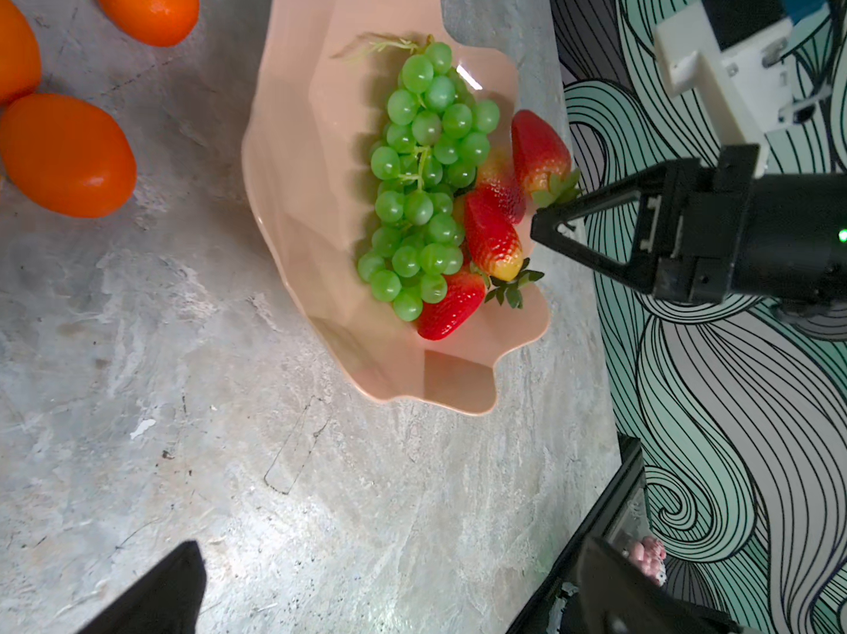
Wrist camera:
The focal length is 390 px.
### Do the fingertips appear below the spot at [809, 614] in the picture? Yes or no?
no

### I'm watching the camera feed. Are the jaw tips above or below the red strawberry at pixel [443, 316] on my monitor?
below

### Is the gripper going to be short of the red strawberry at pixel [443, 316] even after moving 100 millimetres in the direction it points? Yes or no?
yes

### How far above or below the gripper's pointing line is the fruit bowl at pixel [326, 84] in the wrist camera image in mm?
up: 104

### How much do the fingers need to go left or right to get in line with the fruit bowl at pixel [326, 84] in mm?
left: 39

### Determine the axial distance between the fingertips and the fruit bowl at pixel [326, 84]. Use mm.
200

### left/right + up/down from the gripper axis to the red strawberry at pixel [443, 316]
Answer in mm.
right: 33 / down: 21

